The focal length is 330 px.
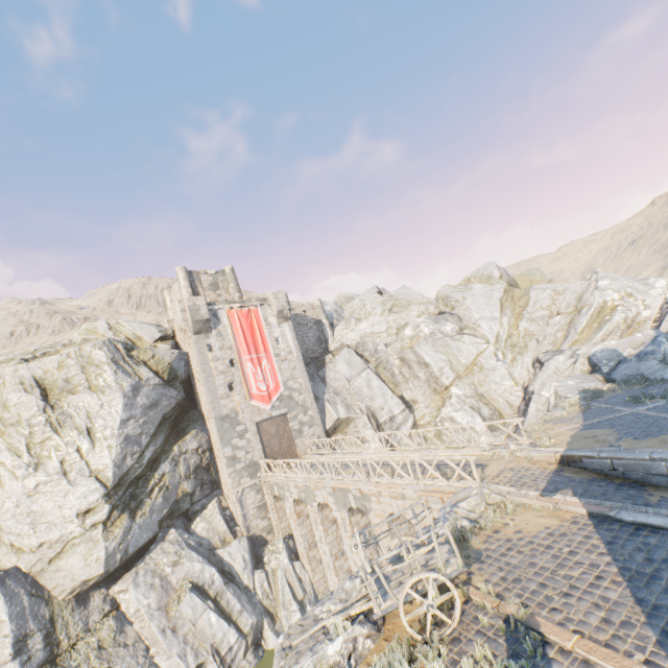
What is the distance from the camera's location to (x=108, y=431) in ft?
67.7

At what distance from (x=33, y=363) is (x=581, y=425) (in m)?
32.3

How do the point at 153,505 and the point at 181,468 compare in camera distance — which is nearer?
the point at 153,505

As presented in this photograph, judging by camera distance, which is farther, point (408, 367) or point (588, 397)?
point (408, 367)

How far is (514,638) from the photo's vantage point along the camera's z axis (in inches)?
233

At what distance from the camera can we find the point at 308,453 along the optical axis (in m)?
28.5

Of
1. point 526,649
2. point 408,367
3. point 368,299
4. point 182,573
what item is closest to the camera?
point 526,649

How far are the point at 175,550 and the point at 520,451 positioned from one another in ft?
66.7

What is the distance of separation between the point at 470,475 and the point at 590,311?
20.2m

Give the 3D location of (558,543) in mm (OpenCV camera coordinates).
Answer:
(5385, 5010, 7996)

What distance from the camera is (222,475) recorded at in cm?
2511

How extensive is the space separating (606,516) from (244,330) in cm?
2494

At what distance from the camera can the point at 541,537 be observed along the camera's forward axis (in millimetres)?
8422

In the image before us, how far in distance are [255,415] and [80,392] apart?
38.1 feet

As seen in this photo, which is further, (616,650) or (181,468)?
(181,468)

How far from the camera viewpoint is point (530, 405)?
2555 cm

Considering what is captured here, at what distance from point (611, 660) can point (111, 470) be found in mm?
22877

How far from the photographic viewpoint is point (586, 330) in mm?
25750

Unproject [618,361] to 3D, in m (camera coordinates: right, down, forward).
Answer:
(18.73, 1.82, 22.00)

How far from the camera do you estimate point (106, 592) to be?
18.7 meters

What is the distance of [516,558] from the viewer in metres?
7.92

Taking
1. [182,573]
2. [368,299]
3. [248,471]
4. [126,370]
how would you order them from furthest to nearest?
[368,299] → [248,471] → [126,370] → [182,573]

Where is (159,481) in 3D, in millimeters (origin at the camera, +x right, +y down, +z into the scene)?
(-11434, 9659, 21844)
